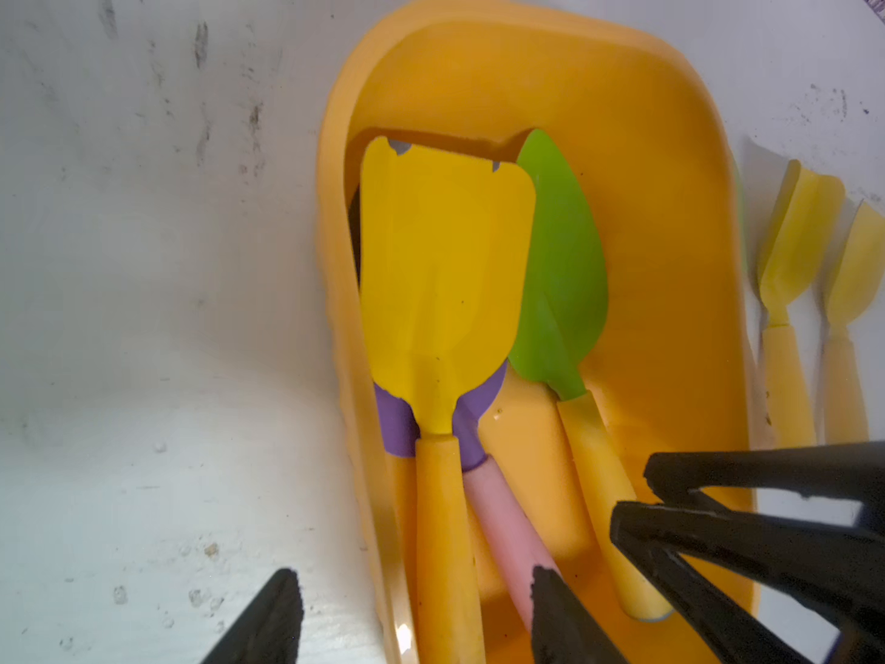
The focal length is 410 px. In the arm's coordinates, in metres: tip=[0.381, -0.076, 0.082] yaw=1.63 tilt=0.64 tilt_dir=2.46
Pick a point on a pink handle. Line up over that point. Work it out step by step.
Pink handle: pixel (519, 550)
Going straight down, the gripper lands at: (410, 573)
Error right in the picture ≈ 0.068 m
Error up in the picture ≈ -0.024 m (measured in the arm's xy plane; from this camera angle, the point appears above the landing spot)
Picture right, in the arm's axes = (cos(yaw), sin(yaw)) = (cos(1.63), sin(1.63)) = (-0.059, 0.998)
Picture up, in the arm's axes = (-sin(yaw), cos(yaw)) = (-0.998, -0.059)
Move = error right × picture right + error up × picture up = 0.068 × (-0.059, 0.998) + (-0.024) × (-0.998, -0.059) = (0.020, 0.069) m
Target = tip + move = (0.381, -0.076) + (0.020, 0.069) = (0.401, -0.007) m
Distance to move = √(0.020² + 0.069²) = 0.072 m
Lined up before moving (within 0.02 m)? 0.072 ≥ 0.02, so no
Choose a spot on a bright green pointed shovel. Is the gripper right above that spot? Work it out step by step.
Bright green pointed shovel: pixel (563, 299)
Going straight down, the gripper lands at: (410, 573)
Error right in the picture ≈ 0.107 m
Error up in the picture ≈ 0.076 m
Picture right, in the arm's axes = (cos(yaw), sin(yaw)) = (cos(1.63), sin(1.63)) = (-0.059, 0.998)
Picture up, in the arm's axes = (-sin(yaw), cos(yaw)) = (-0.998, -0.059)
Move = error right × picture right + error up × picture up = 0.107 × (-0.059, 0.998) + 0.076 × (-0.998, -0.059) = (-0.082, 0.102) m
Target = tip + move = (0.381, -0.076) + (-0.082, 0.102) = (0.299, 0.026) m
Distance to move = √((-0.082)² + 0.102²) = 0.131 m
Lined up (within 0.02 m)? 0.131 ≥ 0.02, so no
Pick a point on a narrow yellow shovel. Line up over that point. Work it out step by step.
Narrow yellow shovel: pixel (854, 279)
Going straight down, the gripper lands at: (410, 573)
Error right in the picture ≈ 0.417 m
Error up in the picture ≈ 0.106 m
Picture right, in the arm's axes = (cos(yaw), sin(yaw)) = (cos(1.63), sin(1.63)) = (-0.059, 0.998)
Picture up, in the arm's axes = (-sin(yaw), cos(yaw)) = (-0.998, -0.059)
Move = error right × picture right + error up × picture up = 0.417 × (-0.059, 0.998) + 0.106 × (-0.998, -0.059) = (-0.130, 0.410) m
Target = tip + move = (0.381, -0.076) + (-0.130, 0.410) = (0.251, 0.334) m
Distance to move = √((-0.130)² + 0.410²) = 0.430 m
Lined up before moving (within 0.02 m)? 0.430 ≥ 0.02, so no
